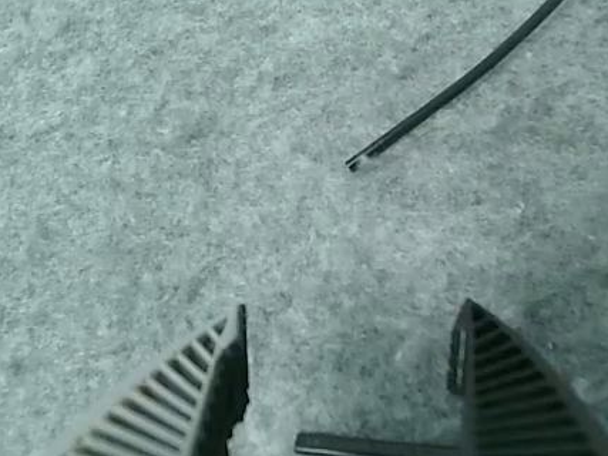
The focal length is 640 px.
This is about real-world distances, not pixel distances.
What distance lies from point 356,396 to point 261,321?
33 mm

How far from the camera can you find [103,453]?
8.8 centimetres

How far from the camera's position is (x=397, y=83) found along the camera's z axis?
201 millimetres

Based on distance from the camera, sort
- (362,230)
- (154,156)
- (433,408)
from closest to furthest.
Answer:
(433,408) < (362,230) < (154,156)

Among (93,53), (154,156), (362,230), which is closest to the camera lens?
(362,230)

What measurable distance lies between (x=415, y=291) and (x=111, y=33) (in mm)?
144

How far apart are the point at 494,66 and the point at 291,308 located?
0.097m

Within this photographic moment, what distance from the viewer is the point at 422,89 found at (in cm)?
19.8

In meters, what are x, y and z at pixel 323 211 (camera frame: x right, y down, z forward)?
(0.006, -0.005, 0.188)

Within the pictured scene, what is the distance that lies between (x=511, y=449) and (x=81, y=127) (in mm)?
176

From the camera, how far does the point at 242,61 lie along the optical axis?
0.215 meters

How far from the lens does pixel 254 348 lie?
0.176m

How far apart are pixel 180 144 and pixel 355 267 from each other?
0.071 m

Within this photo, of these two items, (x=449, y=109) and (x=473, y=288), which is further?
(x=449, y=109)

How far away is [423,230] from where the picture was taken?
0.592ft

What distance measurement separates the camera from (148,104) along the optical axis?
0.216 metres

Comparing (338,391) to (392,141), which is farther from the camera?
(392,141)

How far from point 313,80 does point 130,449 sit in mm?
144

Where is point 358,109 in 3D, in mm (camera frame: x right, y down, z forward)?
(17, -37, 200)

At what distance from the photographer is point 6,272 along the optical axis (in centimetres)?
20.1

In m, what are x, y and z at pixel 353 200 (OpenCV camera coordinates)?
(0.015, -0.008, 0.188)

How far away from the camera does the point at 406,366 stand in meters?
0.167
